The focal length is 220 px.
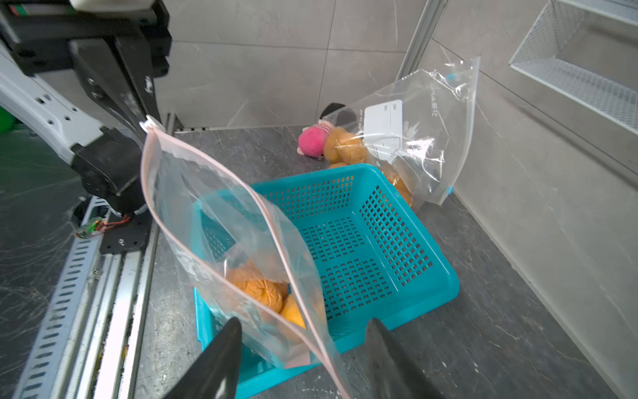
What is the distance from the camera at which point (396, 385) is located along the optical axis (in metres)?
0.07

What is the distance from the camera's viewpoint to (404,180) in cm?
41.1

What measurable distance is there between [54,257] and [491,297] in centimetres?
77.9

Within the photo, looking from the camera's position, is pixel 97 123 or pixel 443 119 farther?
pixel 443 119

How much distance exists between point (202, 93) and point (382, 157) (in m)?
0.53

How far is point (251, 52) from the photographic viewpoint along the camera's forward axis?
590 mm

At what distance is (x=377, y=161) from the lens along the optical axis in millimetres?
426

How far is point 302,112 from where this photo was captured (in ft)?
2.48

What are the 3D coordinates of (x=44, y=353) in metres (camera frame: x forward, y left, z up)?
(0.299, 0.353, -0.192)

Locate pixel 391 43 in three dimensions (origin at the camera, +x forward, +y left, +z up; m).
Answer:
(0.664, -0.250, 0.434)

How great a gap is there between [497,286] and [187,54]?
2.787 feet

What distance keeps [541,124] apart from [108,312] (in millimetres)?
817

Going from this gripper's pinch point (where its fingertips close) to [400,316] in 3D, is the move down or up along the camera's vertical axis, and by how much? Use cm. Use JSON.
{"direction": "down", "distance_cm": 8.6}

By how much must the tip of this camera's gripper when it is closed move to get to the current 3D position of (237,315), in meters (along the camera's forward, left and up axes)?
(0.068, 0.052, -0.028)

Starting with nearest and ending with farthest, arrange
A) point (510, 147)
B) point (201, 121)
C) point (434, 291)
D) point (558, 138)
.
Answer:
point (434, 291) < point (558, 138) < point (510, 147) < point (201, 121)

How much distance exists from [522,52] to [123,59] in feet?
1.77

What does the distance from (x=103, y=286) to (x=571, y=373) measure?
77.1 centimetres

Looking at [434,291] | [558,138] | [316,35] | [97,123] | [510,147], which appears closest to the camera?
[434,291]

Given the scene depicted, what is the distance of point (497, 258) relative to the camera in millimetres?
480

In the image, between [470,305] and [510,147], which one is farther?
[510,147]

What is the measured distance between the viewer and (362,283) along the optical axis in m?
0.41

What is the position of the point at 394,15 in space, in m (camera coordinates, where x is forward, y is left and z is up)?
(0.611, -0.240, 0.472)

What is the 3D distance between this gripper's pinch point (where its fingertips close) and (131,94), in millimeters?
195

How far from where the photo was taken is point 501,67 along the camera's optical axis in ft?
1.59

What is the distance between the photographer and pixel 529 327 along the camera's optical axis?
15.82 inches

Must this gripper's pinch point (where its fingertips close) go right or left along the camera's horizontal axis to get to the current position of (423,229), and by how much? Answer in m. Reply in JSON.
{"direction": "right", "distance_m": 0.192}

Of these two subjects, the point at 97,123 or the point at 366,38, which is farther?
the point at 366,38
